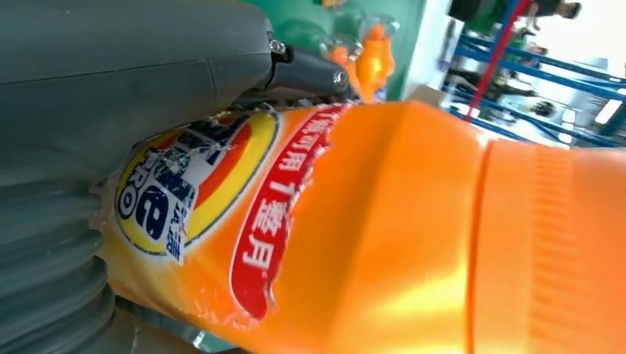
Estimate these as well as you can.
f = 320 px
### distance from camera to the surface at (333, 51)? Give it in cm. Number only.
43.8

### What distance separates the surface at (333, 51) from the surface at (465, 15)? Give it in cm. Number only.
64.6

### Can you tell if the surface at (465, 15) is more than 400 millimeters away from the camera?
yes

